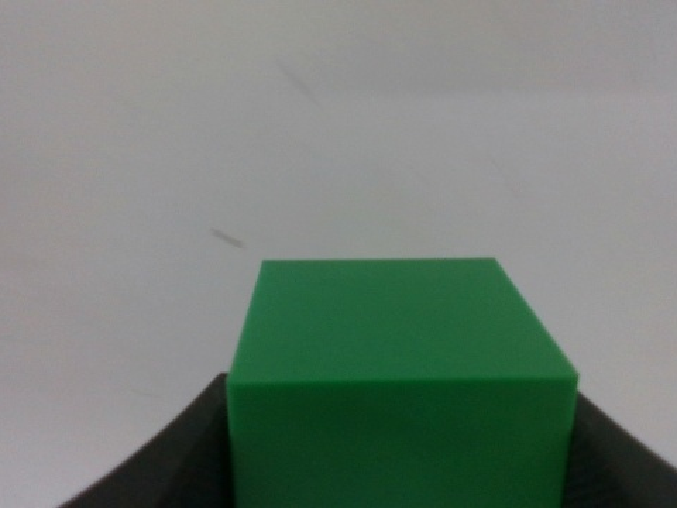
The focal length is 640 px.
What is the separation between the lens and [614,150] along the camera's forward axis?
0.764ft

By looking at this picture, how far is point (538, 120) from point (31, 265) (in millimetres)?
192

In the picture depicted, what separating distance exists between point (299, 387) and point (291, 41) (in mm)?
159

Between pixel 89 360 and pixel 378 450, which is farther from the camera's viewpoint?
pixel 89 360

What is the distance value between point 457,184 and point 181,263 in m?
0.107

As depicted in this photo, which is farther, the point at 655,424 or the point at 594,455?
the point at 655,424

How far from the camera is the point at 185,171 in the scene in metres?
0.232

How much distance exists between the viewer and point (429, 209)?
0.777 feet

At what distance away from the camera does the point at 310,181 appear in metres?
0.234

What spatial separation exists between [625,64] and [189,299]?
0.181 metres

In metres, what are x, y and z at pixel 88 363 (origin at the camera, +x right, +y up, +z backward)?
(-0.095, -0.042, -0.247)

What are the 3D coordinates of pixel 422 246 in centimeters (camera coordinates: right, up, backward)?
(3.2, 0.3, -23.9)

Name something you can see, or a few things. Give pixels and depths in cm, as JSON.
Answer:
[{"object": "green cube", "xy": [398, 373], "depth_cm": 9.7}]

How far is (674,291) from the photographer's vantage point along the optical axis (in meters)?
0.245

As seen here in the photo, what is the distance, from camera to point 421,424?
0.097m

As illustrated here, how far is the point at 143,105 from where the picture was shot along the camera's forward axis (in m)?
0.227

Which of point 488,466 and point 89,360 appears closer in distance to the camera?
point 488,466

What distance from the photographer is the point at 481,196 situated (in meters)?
0.236
